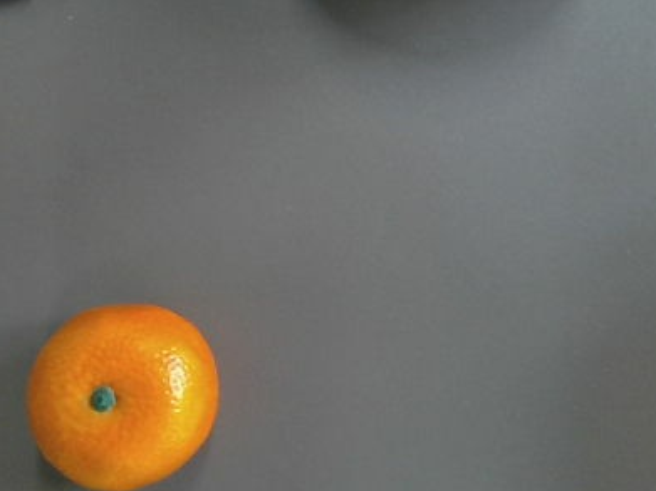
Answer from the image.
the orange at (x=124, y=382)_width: 0.070 m.
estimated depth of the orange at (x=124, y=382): 0.282 m.
